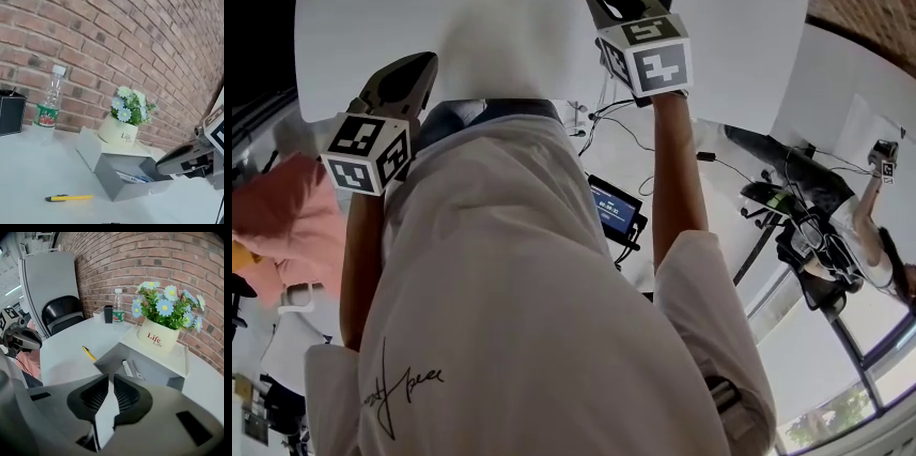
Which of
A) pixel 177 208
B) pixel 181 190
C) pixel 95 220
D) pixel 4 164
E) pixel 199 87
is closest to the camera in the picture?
pixel 95 220

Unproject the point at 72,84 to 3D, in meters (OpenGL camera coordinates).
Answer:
(-0.155, 0.114, -0.549)

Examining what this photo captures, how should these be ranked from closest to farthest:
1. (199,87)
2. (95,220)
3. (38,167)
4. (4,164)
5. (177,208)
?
(95,220) < (4,164) < (38,167) < (177,208) < (199,87)

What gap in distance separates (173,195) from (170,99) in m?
0.683

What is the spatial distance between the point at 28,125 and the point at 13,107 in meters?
0.151

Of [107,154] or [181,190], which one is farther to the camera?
[181,190]

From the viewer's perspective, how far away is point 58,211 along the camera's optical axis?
18.1 cm

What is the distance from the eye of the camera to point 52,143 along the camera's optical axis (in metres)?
0.420

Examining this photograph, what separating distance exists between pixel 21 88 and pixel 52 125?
20.8 cm

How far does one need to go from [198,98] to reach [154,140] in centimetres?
58.4

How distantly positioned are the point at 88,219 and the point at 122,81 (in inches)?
23.57

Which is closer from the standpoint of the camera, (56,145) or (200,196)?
(56,145)

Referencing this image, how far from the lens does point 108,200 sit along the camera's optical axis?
25.8 centimetres

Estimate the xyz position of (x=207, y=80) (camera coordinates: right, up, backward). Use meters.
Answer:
(0.836, 0.322, -1.138)

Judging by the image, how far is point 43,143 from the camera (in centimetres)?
37.4

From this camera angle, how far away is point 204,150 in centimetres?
22.4

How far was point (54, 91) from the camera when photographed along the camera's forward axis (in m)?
0.362

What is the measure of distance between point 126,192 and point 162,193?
0.191 meters

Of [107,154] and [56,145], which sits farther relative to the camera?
[56,145]

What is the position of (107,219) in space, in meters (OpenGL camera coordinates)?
(-0.006, -0.199, -0.204)

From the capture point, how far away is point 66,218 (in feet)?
0.573

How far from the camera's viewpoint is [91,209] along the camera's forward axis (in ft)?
0.710

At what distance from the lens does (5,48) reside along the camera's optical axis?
384 mm
